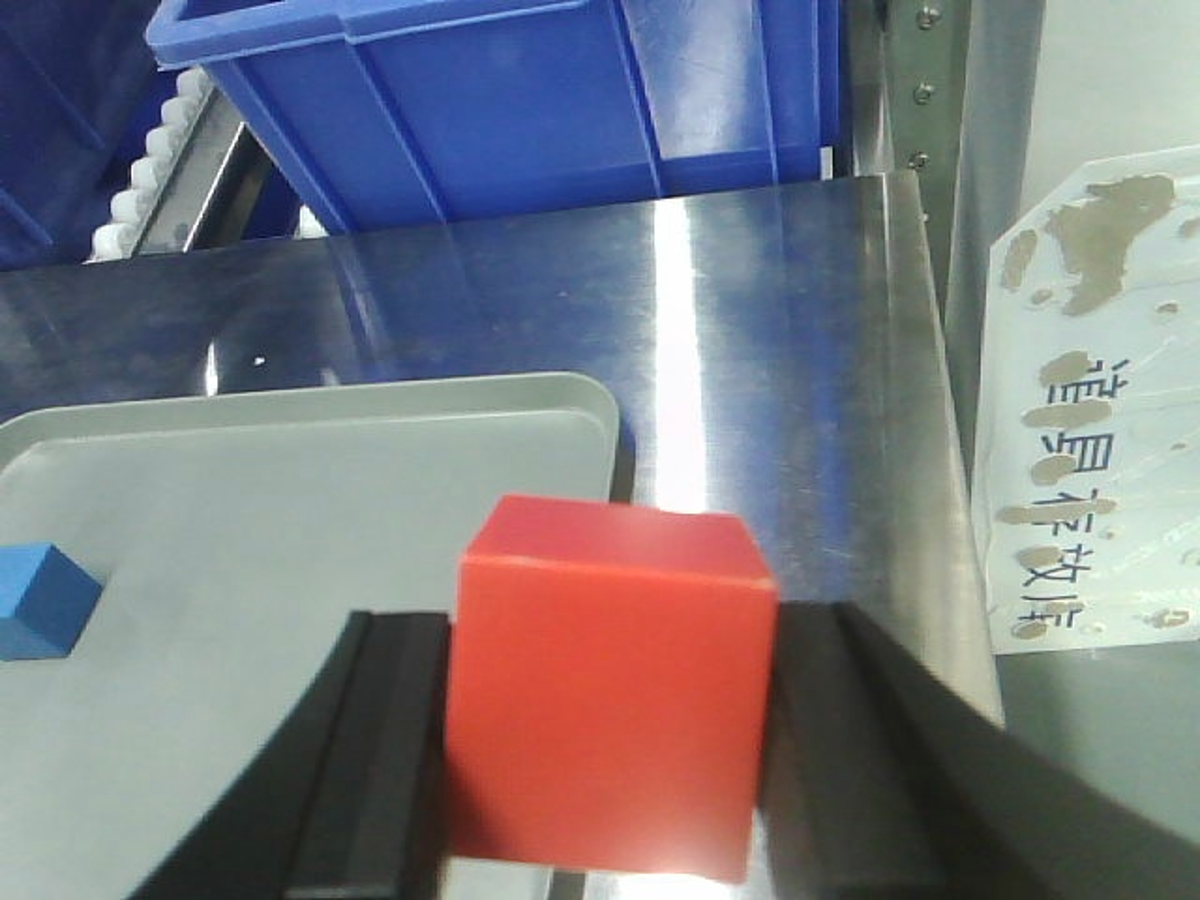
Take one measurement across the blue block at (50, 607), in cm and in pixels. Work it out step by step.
Actual size ≈ 4.6 cm
Endpoints: (50, 544), (50, 657)
Apparent size = 657 − 544 = 113 px
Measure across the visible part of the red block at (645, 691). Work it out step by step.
Actual size ≈ 3.3 cm
Endpoints: (451, 672), (765, 703)
Apparent size = √((765 − 451)² + (703 − 672)²) = 316 px
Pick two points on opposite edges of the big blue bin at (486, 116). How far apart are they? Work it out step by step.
Actual size ≈ 32.5 cm
Endpoints: (244, 116), (835, 116)
Apparent size = 835 − 244 = 591 px
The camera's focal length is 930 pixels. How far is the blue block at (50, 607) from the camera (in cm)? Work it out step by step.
Depth = focal length × actual size ÷ apparent size = 930 × 4.6 ÷ 113 = 37.9 cm
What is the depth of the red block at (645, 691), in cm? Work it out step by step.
Depth = focal length × actual size ÷ apparent size = 930 × 3.3 ÷ 316 = 9.7 cm
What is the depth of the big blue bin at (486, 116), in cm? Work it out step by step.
Depth = focal length × actual size ÷ apparent size = 930 × 32.5 ÷ 591 = 51.1 cm
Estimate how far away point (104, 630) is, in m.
0.40
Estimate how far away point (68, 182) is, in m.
0.69
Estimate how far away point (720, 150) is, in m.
0.51
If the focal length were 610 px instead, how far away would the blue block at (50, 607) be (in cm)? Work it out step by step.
Depth = focal length × actual size ÷ apparent size = 610 × 4.6 ÷ 113 = 24.8 cm
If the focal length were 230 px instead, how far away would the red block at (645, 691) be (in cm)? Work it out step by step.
Depth = focal length × actual size ÷ apparent size = 230 × 3.3 ÷ 316 = 2.4 cm
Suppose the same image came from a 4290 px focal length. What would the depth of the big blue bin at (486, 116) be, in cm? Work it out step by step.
Depth = focal length × actual size ÷ apparent size = 4290 × 32.5 ÷ 591 = 235.9 cm
